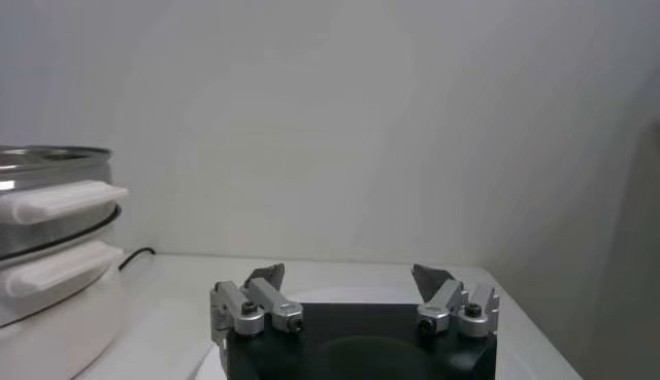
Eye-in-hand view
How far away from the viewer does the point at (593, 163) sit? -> About 0.568 m.
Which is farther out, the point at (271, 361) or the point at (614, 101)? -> The point at (614, 101).
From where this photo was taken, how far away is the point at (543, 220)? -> About 0.597 m.
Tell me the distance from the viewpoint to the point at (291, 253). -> About 0.644 m.
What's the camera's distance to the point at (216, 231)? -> About 0.646 m.
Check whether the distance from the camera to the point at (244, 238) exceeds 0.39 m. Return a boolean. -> True
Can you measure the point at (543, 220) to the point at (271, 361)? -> About 0.618 m.
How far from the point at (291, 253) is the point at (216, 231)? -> About 0.150 m.
